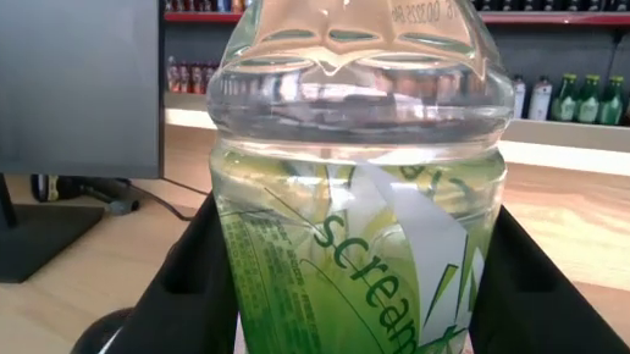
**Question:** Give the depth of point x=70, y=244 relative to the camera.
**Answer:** 513 mm or so.

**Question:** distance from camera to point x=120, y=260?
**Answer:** Looks like 483 mm.

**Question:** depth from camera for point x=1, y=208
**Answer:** Roughly 518 mm from the viewpoint.

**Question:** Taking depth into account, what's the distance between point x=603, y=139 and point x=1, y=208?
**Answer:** Best guess: 706 mm.

